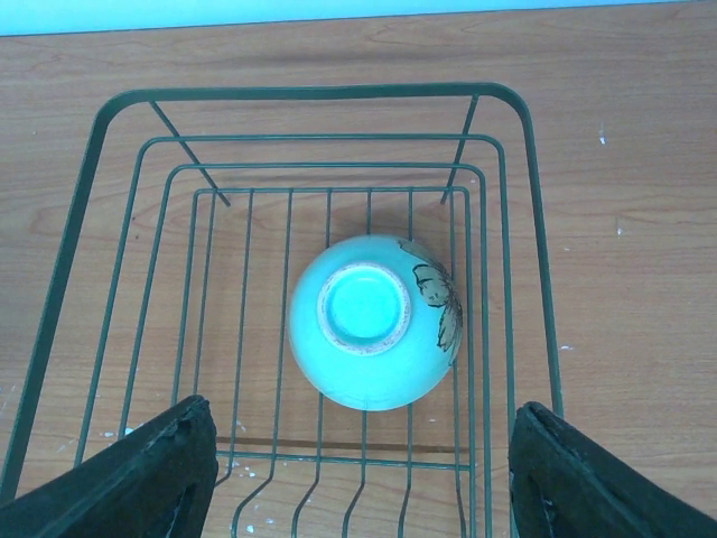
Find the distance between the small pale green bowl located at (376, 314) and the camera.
0.251 meters
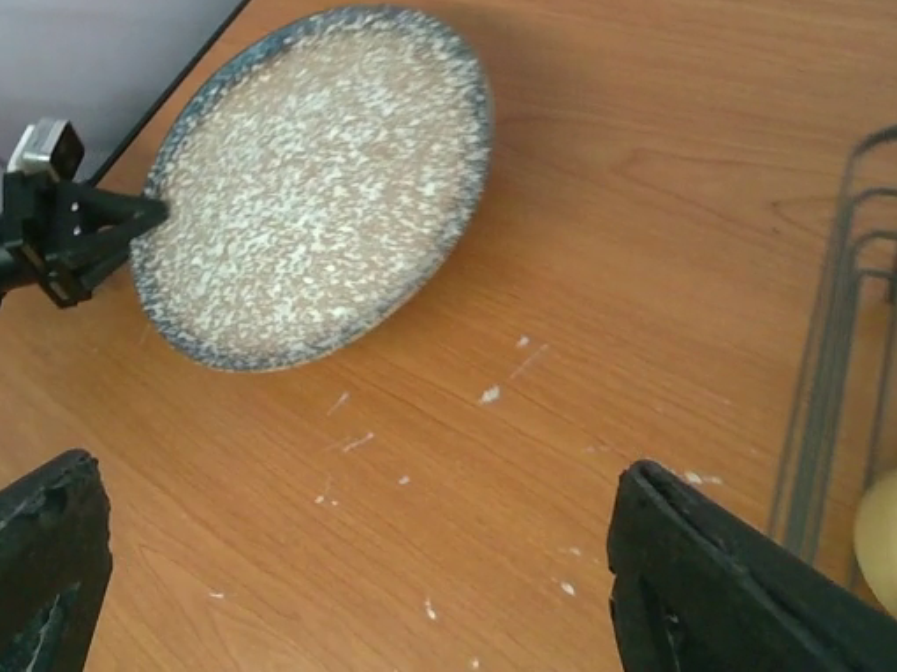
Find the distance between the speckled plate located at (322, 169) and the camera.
0.459 meters
